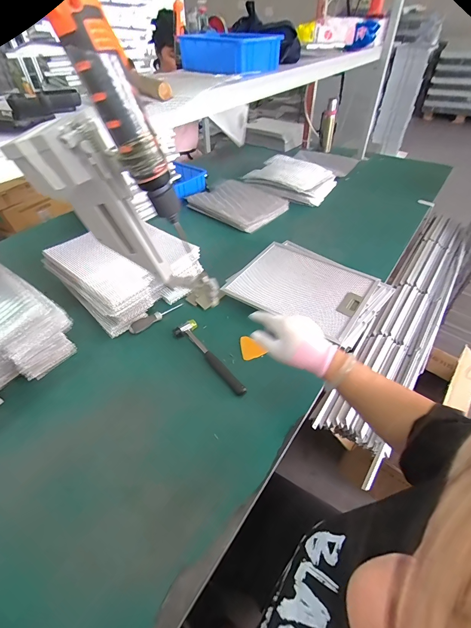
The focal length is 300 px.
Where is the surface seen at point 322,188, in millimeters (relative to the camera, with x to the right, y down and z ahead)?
(392, -564, 1353)

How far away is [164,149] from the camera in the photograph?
1082 millimetres

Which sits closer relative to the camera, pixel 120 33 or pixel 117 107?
pixel 117 107

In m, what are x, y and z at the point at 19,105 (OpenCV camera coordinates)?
(-0.349, -0.336, 0.487)

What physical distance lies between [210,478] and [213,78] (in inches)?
37.92

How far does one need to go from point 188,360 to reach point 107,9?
94.8 centimetres

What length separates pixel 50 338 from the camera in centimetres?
54.4

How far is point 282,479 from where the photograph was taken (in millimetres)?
709

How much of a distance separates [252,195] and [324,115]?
0.78m

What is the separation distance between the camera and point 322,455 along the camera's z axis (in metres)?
1.15

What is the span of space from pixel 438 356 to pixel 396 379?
1.006 feet

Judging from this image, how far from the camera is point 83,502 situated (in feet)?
1.96

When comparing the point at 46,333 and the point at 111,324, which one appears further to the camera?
the point at 111,324

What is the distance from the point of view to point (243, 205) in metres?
1.18

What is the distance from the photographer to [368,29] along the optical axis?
1049mm

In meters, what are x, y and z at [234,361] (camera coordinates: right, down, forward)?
(-0.002, 0.112, 0.703)

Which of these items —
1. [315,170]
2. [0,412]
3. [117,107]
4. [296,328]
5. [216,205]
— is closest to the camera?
[117,107]

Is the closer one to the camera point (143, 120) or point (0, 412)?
point (143, 120)

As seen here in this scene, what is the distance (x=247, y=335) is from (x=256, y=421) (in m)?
0.20

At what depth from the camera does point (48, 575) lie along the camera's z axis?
0.52 meters

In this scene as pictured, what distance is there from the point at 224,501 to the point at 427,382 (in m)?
0.86

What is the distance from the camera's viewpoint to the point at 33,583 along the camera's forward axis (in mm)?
506

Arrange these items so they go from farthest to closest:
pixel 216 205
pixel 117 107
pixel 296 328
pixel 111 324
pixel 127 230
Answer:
1. pixel 216 205
2. pixel 111 324
3. pixel 296 328
4. pixel 127 230
5. pixel 117 107
